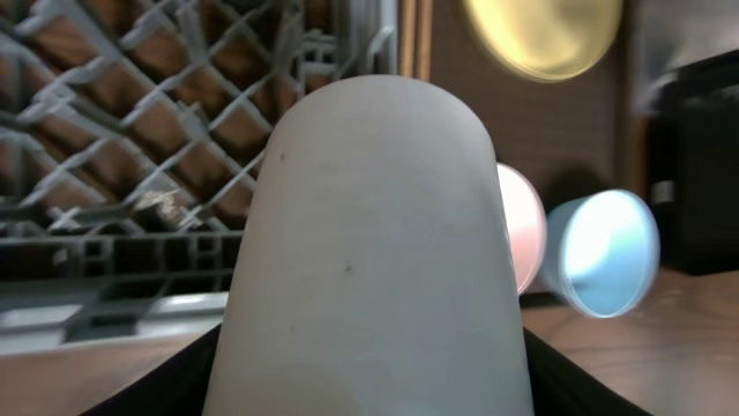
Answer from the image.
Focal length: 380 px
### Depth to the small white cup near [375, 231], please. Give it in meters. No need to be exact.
The camera is 0.07 m from the small white cup near [375, 231].

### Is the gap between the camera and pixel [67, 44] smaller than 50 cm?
yes

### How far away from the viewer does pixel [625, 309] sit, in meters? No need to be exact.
0.36 m or so.

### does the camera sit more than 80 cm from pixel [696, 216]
no

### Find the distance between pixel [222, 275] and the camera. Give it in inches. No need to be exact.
Estimated at 10 in.

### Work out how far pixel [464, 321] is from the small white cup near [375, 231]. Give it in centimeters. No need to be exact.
About 2 cm, straight-line.

